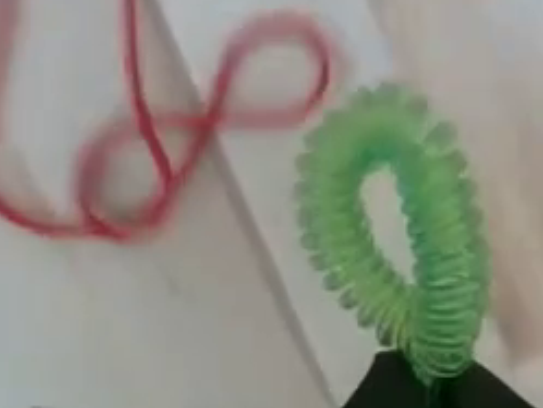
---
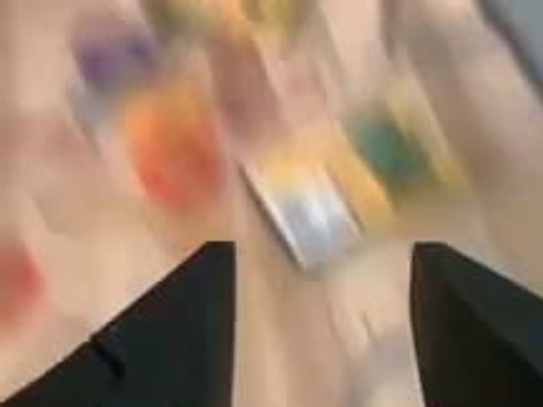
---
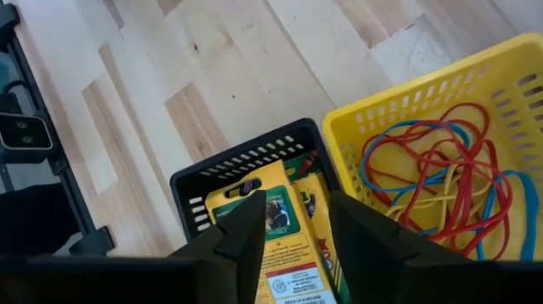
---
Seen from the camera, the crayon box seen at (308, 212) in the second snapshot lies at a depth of 463 millimeters.
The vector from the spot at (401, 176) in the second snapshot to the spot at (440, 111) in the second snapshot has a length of 67 millimeters.
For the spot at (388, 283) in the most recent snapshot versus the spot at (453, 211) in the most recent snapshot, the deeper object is the spot at (453, 211) in the most recent snapshot.
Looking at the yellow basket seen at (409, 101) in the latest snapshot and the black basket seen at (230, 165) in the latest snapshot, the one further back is the black basket.
